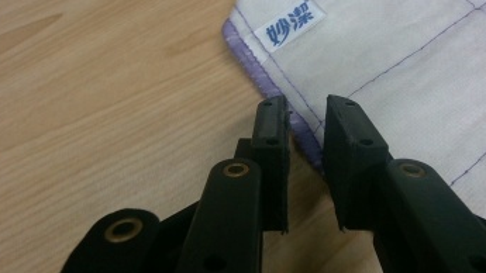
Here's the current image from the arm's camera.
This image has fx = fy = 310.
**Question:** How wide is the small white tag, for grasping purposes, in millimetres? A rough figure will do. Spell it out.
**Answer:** twelve millimetres

